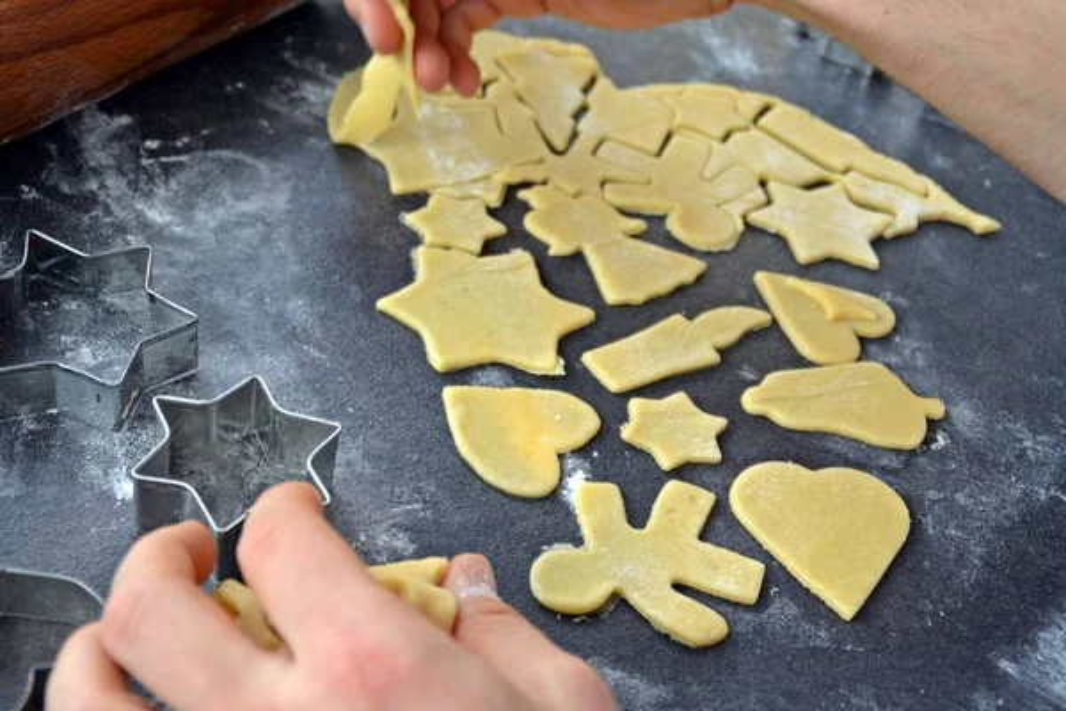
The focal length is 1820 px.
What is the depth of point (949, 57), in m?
0.70
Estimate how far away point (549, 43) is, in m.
0.89
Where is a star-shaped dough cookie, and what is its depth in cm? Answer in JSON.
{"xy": [485, 311], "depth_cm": 70.5}
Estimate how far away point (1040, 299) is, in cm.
78.9
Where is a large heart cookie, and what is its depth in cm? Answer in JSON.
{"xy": [823, 527], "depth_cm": 64.5}
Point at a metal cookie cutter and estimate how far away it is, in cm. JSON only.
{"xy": [228, 463], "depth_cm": 63.1}
